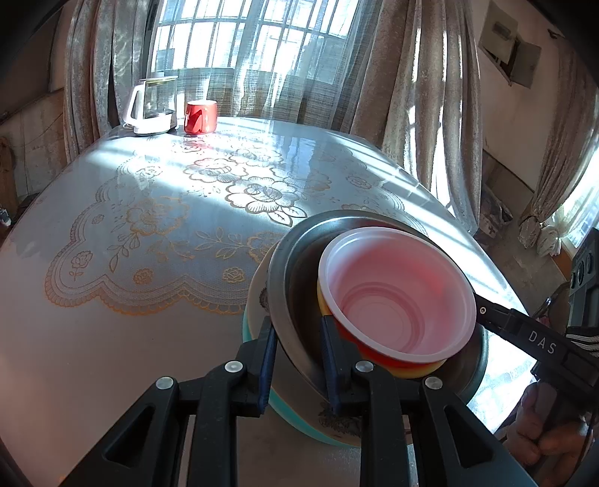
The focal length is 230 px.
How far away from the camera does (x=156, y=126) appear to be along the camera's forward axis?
44.1 centimetres

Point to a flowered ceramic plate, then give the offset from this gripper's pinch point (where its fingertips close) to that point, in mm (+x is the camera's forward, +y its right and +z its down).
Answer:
(257, 300), offset (15, -26, -10)

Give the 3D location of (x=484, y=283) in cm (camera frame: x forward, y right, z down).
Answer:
(31.8, 34.1, 3.9)

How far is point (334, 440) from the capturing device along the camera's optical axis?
94 mm

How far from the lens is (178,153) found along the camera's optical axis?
39.1 cm

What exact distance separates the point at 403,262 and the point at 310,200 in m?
0.204

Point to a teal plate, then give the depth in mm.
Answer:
[288, 410], 106 mm

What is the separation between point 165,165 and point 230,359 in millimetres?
367

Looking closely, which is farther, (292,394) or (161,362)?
(161,362)

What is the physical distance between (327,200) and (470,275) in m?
0.285

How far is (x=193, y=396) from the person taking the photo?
0.212 feet

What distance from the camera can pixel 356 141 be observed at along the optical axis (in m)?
0.744

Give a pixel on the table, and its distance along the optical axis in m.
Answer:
[112, 337], 0.138 m

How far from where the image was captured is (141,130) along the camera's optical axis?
42.9cm

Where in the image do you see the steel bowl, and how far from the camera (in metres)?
(285, 285), 0.133 metres

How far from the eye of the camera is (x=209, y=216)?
270 millimetres

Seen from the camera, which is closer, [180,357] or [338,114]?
[180,357]

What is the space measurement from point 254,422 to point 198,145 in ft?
1.714

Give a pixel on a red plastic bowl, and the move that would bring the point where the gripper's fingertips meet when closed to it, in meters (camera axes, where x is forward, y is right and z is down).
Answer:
[397,292], offset (0.054, 0.086, -0.008)

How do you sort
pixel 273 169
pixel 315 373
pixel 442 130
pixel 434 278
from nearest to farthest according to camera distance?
pixel 315 373 < pixel 434 278 < pixel 273 169 < pixel 442 130

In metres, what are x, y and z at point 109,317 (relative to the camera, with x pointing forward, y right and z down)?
(0.148, -0.167, 0.049)

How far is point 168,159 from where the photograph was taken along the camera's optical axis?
366 millimetres

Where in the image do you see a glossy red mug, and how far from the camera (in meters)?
[201,117], 0.445 meters
